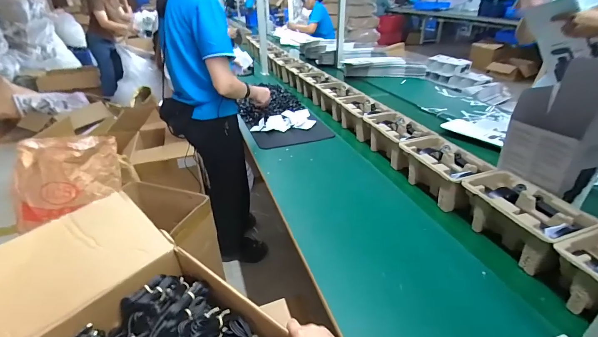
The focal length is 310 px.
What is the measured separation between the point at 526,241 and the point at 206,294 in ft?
2.142

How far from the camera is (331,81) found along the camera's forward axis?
155.8 cm

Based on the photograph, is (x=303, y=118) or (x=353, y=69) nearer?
(x=303, y=118)

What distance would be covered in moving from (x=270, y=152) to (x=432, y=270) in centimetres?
64.2

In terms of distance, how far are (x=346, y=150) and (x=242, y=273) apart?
36.52 inches

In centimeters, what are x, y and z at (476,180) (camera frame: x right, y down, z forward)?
(43.3, 2.9, 76.6)

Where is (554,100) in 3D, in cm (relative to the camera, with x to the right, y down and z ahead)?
(68.0, -18.1, 83.5)

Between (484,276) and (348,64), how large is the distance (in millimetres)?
1696

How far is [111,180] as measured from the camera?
1426 millimetres

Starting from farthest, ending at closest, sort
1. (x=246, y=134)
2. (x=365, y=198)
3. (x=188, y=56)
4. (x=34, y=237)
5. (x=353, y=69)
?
(x=353, y=69)
(x=246, y=134)
(x=188, y=56)
(x=365, y=198)
(x=34, y=237)

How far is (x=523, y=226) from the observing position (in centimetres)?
62.4

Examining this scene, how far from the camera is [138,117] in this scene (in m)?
2.521

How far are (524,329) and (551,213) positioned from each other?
278 mm

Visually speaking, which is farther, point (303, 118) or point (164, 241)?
point (303, 118)

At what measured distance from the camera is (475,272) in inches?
26.18

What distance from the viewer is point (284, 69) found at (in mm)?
1881

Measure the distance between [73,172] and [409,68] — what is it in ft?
6.434

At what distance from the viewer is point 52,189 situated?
4.154ft

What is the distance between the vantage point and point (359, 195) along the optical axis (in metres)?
0.955

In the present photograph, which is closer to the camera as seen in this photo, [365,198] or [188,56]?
[365,198]

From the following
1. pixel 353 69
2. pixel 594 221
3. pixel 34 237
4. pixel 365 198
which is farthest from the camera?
pixel 353 69

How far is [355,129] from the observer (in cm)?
123.7

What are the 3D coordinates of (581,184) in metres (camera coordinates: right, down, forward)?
(0.684, 0.039, 0.761)
